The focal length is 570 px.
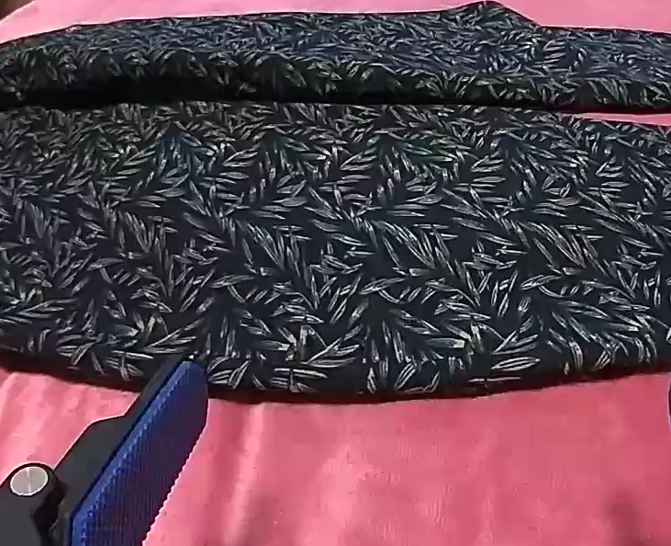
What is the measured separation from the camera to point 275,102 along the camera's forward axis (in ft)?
1.026

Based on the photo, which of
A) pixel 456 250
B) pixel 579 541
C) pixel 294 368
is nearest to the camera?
pixel 579 541

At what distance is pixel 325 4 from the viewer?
0.520 metres

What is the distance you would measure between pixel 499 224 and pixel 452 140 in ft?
0.230

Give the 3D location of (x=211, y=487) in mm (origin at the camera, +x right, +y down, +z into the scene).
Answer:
(-40, 65, 163)

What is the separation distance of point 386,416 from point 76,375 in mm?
117

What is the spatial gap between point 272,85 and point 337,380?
18.9cm

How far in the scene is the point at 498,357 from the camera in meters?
0.180

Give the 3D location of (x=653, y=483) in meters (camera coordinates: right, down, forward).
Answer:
(0.092, 0.067, 0.144)

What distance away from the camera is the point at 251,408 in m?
0.184

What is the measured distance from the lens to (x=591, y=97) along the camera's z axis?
0.986ft

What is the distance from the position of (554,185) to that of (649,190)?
0.159 feet

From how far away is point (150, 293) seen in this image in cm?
22.0

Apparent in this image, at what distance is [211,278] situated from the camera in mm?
224

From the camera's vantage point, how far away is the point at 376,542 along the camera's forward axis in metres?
0.146

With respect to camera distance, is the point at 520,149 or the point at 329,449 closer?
the point at 329,449

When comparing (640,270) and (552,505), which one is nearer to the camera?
(552,505)

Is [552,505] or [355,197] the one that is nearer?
[552,505]

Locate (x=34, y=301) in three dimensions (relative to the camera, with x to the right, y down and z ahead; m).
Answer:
(-0.127, 0.015, 0.215)

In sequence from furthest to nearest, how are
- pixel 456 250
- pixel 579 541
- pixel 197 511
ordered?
pixel 456 250 > pixel 197 511 > pixel 579 541

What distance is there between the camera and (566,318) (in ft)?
0.617

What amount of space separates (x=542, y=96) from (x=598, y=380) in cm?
19.0

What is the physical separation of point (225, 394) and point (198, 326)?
3.2 centimetres
